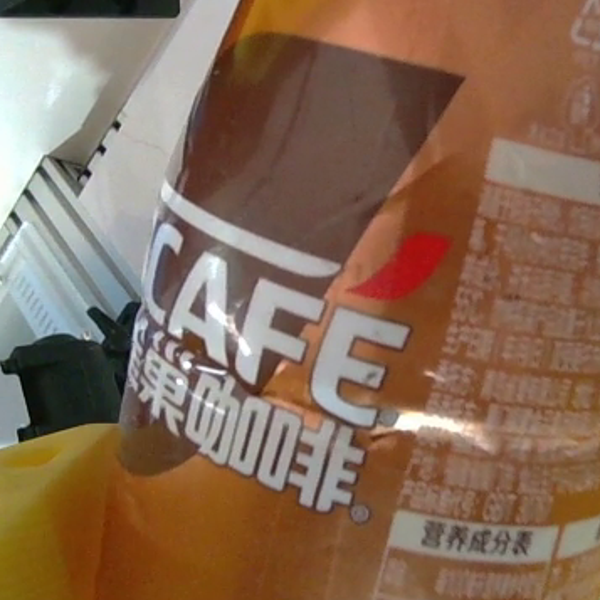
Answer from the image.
from the fingertips, is the coffee bottle at x=431, y=239 under 90 mm away
True or false?
True
